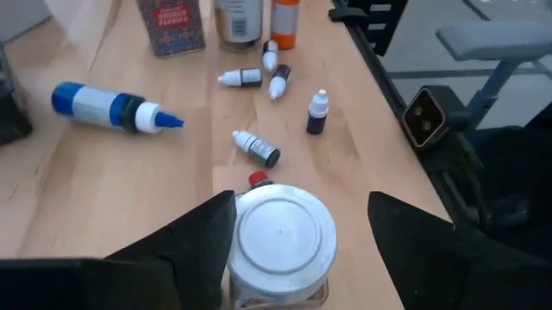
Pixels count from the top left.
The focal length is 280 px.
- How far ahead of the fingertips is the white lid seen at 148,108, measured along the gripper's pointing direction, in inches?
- Something like 6.0 in.
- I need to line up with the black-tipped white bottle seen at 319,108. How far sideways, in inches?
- Maybe 1.1 in right.
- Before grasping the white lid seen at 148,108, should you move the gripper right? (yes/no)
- No.
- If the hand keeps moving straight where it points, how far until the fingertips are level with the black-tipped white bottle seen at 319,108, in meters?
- Approx. 0.159 m.
